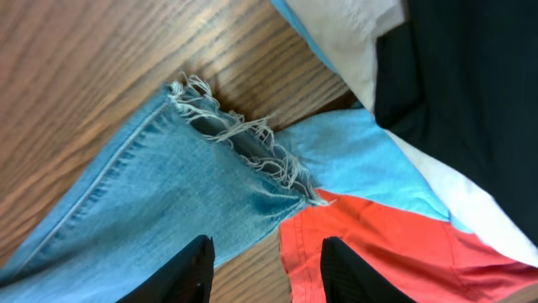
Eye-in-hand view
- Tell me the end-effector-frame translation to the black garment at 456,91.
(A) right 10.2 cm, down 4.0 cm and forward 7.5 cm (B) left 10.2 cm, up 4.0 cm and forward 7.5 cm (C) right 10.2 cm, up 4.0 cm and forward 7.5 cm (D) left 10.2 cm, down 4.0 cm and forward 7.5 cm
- C
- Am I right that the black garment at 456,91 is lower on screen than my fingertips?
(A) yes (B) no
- B
